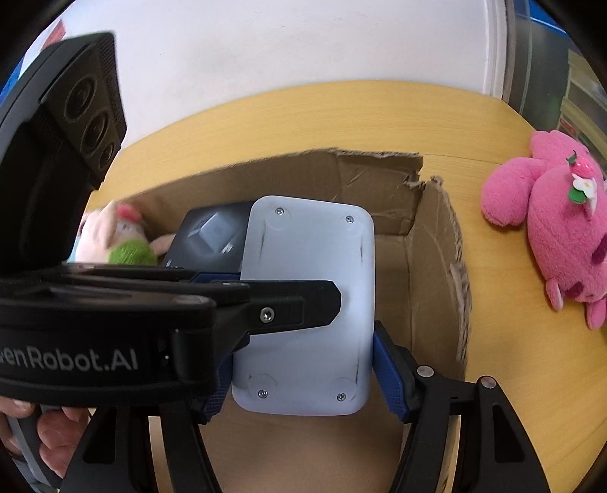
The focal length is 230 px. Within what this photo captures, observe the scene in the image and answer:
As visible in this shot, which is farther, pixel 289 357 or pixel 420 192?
pixel 420 192

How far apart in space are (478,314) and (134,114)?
1002 millimetres

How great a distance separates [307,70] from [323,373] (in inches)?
25.65

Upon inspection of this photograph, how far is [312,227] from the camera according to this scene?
118 millimetres

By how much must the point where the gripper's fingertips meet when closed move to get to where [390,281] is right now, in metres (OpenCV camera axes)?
(0.069, -0.021, 0.050)

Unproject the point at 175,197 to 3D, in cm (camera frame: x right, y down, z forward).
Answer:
(-12.6, -6.4, 20.0)

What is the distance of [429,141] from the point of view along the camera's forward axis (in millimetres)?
271

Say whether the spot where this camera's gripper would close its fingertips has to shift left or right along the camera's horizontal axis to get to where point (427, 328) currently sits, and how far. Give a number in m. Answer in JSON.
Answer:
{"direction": "right", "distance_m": 0.080}

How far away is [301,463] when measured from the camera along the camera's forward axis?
12.2 centimetres

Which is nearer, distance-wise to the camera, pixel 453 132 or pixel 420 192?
pixel 420 192

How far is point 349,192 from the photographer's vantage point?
17.7 cm

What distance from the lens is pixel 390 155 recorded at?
0.479ft

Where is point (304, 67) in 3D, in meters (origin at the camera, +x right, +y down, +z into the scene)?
(0.004, -0.502, 0.445)

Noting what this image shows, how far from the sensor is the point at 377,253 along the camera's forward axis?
19.3 centimetres

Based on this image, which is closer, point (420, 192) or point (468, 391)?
point (468, 391)

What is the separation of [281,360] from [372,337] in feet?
0.14

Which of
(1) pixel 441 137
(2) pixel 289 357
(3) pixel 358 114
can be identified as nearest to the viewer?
(2) pixel 289 357

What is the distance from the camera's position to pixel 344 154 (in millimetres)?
154

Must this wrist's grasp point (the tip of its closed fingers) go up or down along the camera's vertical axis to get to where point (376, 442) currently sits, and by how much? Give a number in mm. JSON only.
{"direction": "down", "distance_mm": 89}

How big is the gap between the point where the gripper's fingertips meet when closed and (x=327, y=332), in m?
0.03

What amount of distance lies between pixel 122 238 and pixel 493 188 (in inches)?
14.47

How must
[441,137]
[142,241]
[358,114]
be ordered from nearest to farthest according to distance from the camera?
[142,241] → [441,137] → [358,114]

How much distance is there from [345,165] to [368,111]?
0.28 meters

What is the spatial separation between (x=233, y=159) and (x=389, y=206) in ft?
0.89

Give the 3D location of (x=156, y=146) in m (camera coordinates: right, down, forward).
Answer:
(-0.415, -0.329, 0.508)

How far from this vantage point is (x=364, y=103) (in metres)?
0.36

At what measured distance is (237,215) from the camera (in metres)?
0.19
